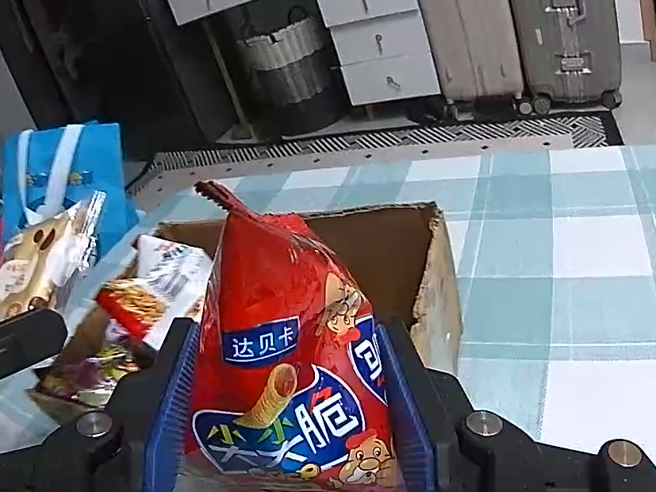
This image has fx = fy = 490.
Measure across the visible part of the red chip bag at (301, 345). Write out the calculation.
Real size ≈ 4.1 cm
Opposite edges: (199, 341), (379, 349)
Apparent size = √((379 − 199)² + (349 − 341)²) = 180 px
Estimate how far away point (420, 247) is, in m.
0.288
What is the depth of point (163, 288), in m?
0.250
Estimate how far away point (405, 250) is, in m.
0.294
